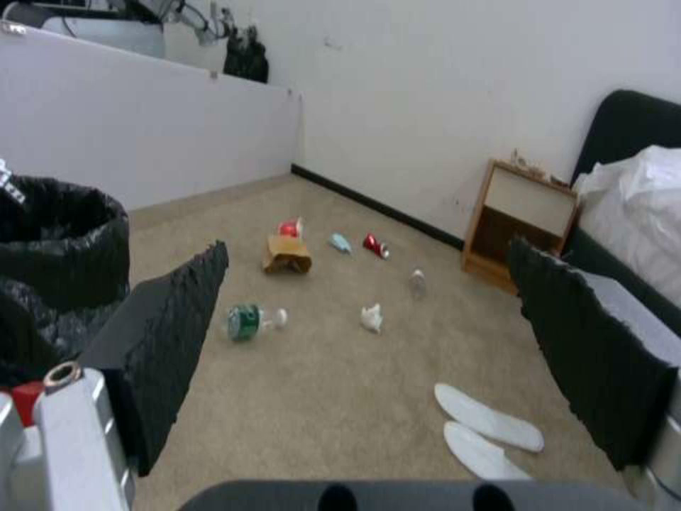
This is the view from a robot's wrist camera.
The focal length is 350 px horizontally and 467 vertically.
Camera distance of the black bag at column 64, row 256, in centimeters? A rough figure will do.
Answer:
Roughly 45 cm.
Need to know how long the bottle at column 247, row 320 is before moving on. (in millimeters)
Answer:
I'd put the bottle at column 247, row 320 at 170 mm.
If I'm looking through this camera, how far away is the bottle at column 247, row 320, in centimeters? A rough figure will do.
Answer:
Depth: 84 cm.
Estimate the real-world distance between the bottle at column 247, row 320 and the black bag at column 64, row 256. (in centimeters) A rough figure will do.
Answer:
Around 43 cm.
